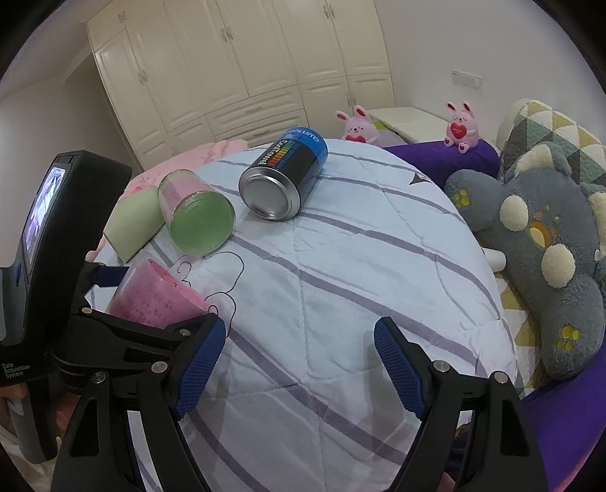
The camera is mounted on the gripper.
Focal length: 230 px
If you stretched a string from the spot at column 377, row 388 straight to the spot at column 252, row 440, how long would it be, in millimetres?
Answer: around 74 mm
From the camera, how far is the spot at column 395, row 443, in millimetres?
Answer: around 82 mm
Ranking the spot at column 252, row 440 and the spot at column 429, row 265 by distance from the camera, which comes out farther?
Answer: the spot at column 429, row 265
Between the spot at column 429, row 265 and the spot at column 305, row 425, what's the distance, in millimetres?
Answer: around 131 mm
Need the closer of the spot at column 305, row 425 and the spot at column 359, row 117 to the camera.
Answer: the spot at column 305, row 425
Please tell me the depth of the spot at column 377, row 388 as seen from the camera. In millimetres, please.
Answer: around 105 mm
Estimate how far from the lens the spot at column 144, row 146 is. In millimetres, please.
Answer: around 1624 mm
